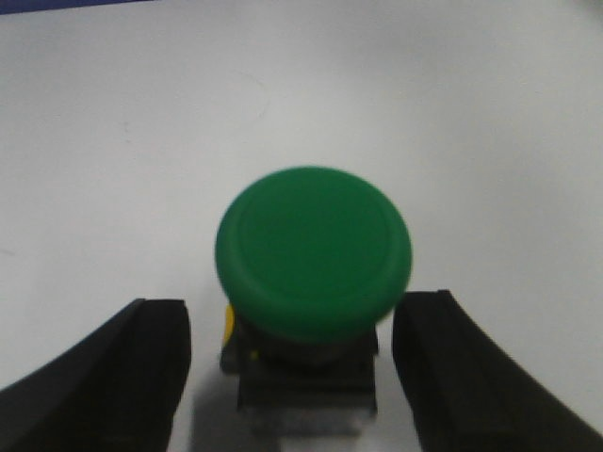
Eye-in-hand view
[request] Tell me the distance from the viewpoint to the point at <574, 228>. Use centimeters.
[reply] 17.9 cm.
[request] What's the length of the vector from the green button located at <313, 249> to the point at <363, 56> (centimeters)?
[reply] It comes to 20.3 cm.
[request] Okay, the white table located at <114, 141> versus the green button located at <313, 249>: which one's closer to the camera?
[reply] The green button sits closer.
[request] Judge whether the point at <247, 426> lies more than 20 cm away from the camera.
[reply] no
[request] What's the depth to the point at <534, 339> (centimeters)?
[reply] Roughly 15.3 cm from the viewpoint.
